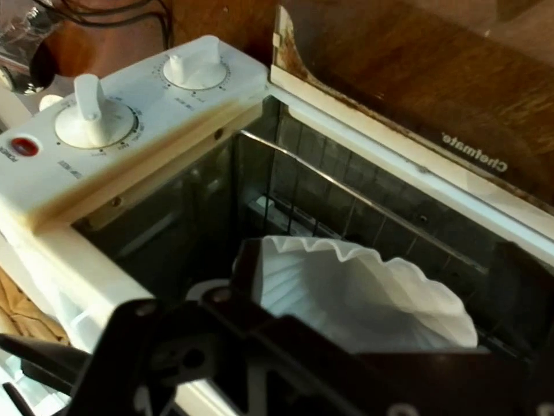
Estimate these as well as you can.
> how far away is the point at 513,144 from the camera in this shot
Use inches. No need to be exact.
9 inches
> how far away is the point at 159,288 from the camera in this shot
Use inches. No need to be exact.
12 inches
> how far away is the point at 147,55 from the camera in this shot
Use inches. No need to be exact.
16 inches
> how far away is the point at 85,374 from the camera in this shot
Use inches. No need to be exact.
3 inches
> how far away is the point at 482,228 from the camera in this shot
Use inches. No need to be exact.
10 inches
> how far away is the point at 330,43 from the camera in this shot
Use inches. No need to be exact.
11 inches
> Report the depth value at the point at 470,65. Use inches. No need to be exact.
9 inches
